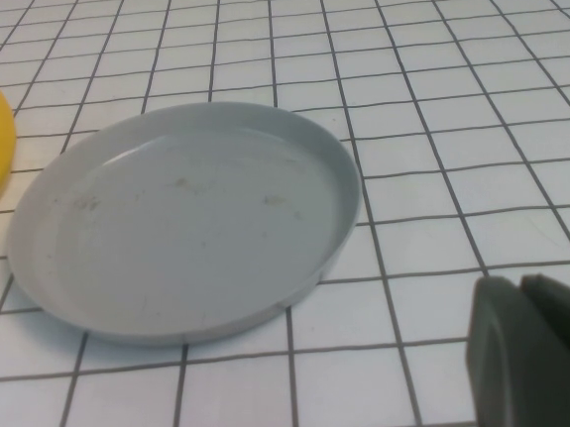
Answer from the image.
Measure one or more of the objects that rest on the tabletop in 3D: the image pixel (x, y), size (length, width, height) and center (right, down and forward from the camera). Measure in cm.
1. gray plate: [192, 223], [17.9, 17.7, 1.7], [-5.2, -0.4, 33.5] cm

